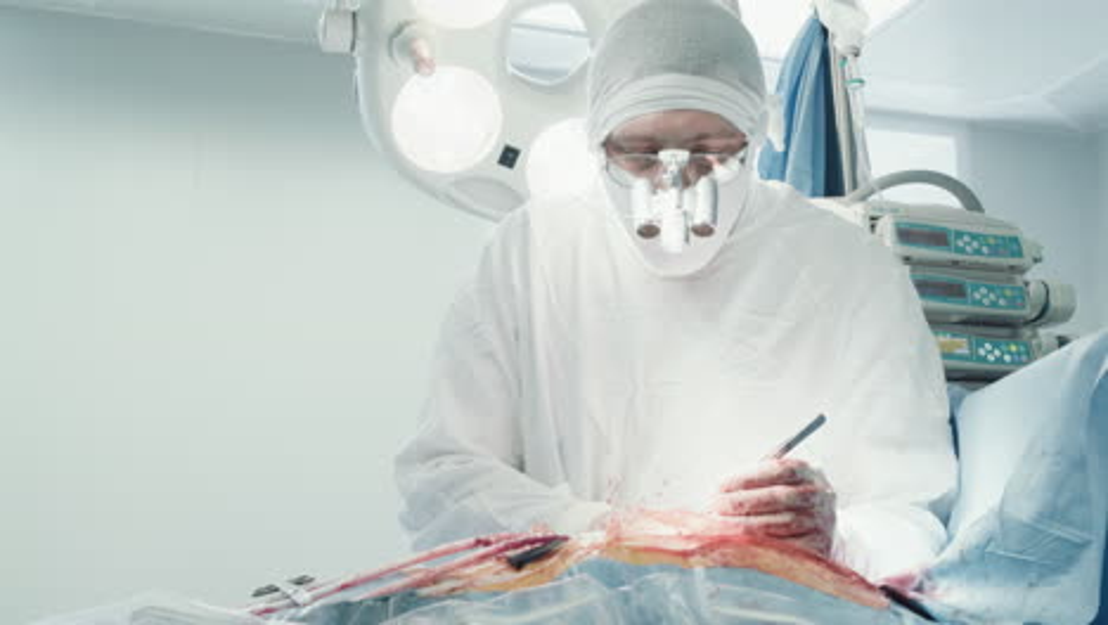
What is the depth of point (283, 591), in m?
0.843
